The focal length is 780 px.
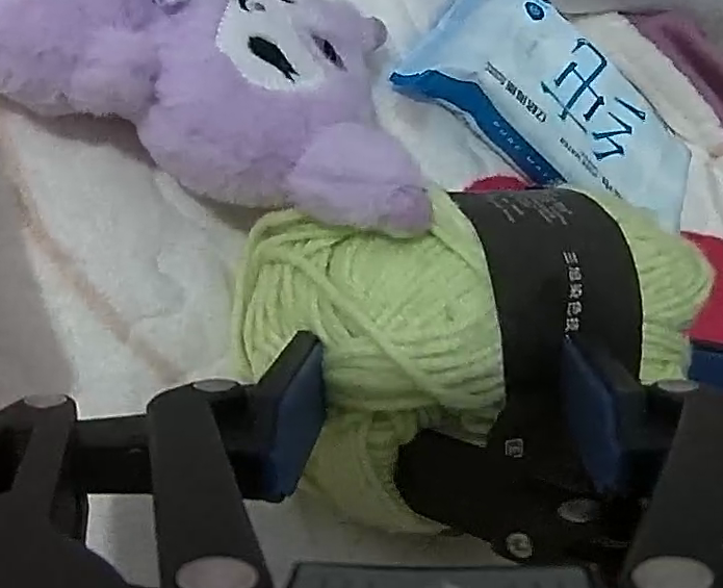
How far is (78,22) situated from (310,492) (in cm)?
11.2

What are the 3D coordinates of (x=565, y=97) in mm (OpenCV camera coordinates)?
(70, -67, 256)

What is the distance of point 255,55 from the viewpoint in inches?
6.36

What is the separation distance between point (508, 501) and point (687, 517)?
65 mm

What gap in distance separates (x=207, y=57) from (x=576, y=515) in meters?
0.115

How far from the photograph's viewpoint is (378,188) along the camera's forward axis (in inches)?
5.99

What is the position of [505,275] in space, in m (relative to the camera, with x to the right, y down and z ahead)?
(0.029, -0.004, 0.156)

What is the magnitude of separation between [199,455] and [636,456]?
61 mm

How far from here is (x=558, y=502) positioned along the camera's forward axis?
0.420ft

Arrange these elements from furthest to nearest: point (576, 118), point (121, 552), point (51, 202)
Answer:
1. point (576, 118)
2. point (51, 202)
3. point (121, 552)

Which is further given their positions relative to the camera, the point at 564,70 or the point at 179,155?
the point at 564,70

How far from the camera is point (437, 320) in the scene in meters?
0.149

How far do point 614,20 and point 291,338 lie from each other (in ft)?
0.792

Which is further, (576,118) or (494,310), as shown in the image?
(576,118)

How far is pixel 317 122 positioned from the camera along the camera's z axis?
0.527 feet

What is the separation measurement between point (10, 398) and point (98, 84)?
6.6 cm

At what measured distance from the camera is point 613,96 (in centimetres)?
26.8

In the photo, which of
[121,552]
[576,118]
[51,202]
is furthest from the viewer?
[576,118]

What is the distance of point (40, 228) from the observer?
162 mm

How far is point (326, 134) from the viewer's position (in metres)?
0.159

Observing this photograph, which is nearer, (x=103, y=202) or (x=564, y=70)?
(x=103, y=202)

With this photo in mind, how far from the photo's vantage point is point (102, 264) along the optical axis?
0.166 meters

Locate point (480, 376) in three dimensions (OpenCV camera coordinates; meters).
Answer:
(0.022, 0.016, 0.148)
